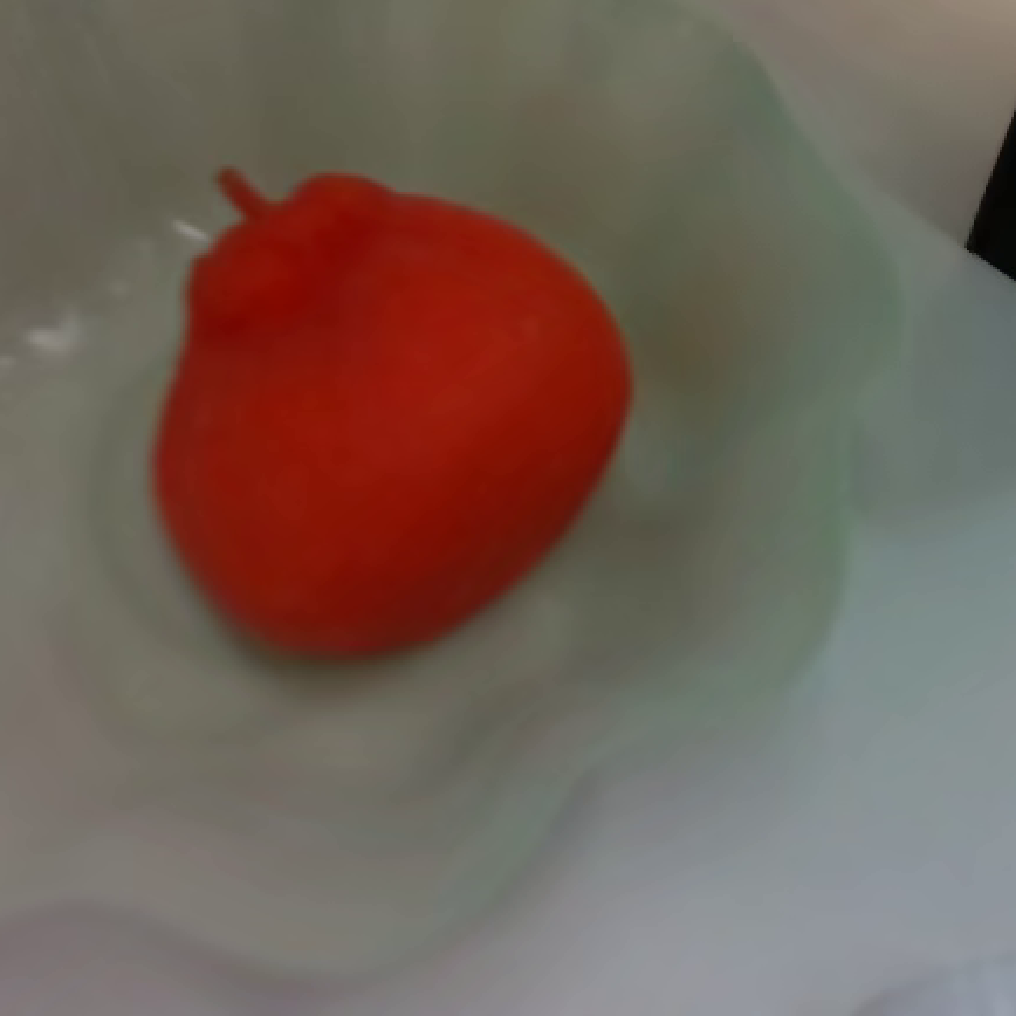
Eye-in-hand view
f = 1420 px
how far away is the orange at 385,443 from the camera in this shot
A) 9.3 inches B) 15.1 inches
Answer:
A) 9.3 inches
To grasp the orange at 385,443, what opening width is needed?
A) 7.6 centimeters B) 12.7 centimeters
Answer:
A) 7.6 centimeters
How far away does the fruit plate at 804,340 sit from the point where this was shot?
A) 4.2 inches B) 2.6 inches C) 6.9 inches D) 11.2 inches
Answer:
D) 11.2 inches
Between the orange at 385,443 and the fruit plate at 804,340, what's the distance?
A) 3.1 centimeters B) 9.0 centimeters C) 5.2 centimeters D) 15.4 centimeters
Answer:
B) 9.0 centimeters
